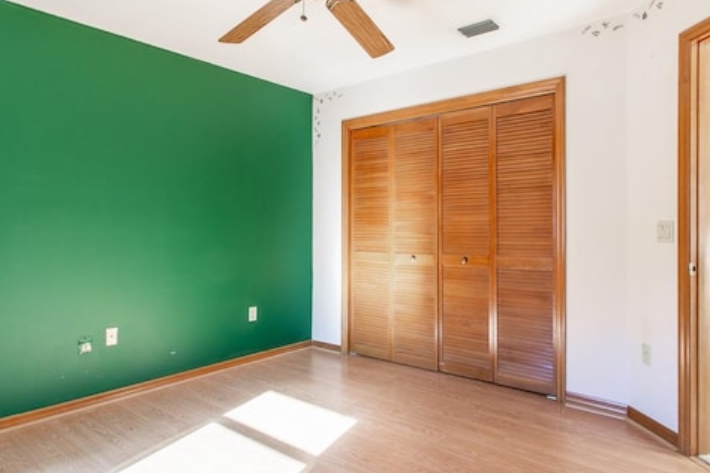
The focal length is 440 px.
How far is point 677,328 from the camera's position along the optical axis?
2184 mm

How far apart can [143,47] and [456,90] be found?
7.37ft

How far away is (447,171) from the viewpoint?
3.38 meters

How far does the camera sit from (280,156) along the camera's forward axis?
13.0ft

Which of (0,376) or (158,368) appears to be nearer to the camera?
(0,376)

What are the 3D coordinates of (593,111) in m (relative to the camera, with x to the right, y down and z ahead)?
(1.49, -0.78, 2.66)

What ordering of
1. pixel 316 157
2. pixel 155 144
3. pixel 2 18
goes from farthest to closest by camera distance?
1. pixel 316 157
2. pixel 155 144
3. pixel 2 18

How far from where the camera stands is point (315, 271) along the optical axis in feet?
14.0

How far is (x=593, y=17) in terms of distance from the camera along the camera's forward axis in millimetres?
2587

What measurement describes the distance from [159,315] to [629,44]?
3.51 meters

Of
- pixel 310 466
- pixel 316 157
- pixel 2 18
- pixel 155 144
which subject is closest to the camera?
pixel 310 466

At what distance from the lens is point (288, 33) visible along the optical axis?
9.47 ft

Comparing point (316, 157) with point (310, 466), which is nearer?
point (310, 466)

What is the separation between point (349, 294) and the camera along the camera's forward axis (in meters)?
4.03

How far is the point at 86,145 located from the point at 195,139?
732 millimetres

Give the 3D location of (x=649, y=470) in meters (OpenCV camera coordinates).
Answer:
(1.36, 1.08, 1.97)

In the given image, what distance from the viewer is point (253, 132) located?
376 centimetres

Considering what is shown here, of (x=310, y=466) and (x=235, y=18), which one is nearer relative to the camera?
(x=310, y=466)

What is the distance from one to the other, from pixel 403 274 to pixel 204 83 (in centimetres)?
218

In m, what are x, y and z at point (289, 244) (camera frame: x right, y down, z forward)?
(-0.59, 0.07, 4.07)

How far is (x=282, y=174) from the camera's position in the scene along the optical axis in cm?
399

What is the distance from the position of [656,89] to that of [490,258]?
1.44 meters

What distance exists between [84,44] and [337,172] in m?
2.08
